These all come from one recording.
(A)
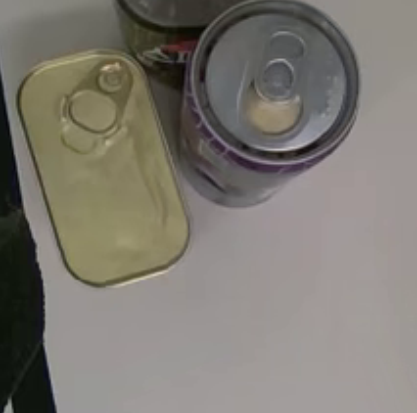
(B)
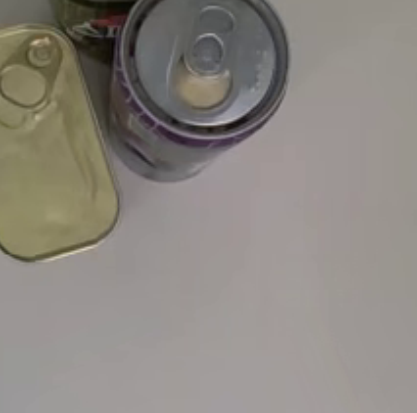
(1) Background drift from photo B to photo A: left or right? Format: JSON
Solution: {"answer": "right"}
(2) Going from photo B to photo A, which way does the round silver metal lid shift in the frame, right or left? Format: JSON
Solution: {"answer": "right"}
